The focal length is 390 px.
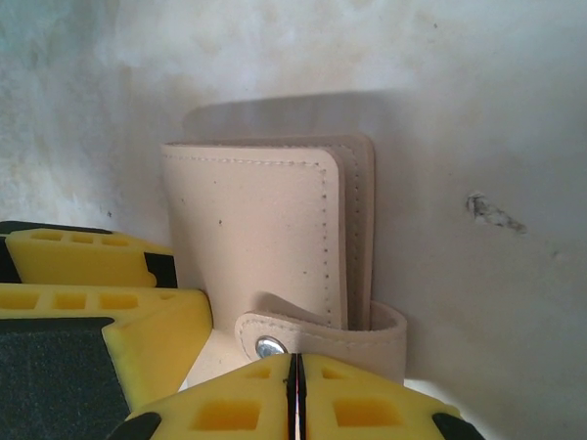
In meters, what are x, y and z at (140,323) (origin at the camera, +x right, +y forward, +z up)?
(-0.039, 0.097, -0.026)

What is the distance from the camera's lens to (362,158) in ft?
0.291

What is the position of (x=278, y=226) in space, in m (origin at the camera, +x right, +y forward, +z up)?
(-0.004, 0.095, -0.002)

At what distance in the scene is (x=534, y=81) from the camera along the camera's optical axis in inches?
2.65

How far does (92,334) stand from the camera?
0.292 ft

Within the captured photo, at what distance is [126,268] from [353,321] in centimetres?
9.2

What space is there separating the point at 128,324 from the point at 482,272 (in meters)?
0.083

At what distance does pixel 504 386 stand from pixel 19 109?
315mm

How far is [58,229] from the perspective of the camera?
15.2cm

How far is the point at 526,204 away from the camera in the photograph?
0.072 m

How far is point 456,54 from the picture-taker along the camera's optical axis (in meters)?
0.075

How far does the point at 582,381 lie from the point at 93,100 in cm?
20.7

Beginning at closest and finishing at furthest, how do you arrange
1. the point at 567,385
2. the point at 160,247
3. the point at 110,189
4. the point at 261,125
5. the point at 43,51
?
the point at 567,385 < the point at 261,125 < the point at 160,247 < the point at 110,189 < the point at 43,51

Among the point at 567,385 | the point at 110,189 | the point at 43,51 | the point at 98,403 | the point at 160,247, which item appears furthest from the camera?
the point at 43,51

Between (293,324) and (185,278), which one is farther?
(185,278)

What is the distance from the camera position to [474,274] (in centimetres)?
8.0

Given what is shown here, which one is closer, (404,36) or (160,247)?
(404,36)

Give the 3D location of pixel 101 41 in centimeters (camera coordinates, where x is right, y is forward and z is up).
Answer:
(-8.4, 16.8, 7.8)

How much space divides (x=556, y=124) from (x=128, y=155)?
159mm

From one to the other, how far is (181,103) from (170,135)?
14 millimetres

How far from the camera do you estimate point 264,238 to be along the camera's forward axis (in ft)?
0.325

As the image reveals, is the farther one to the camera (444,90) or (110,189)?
(110,189)

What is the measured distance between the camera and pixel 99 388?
0.302ft
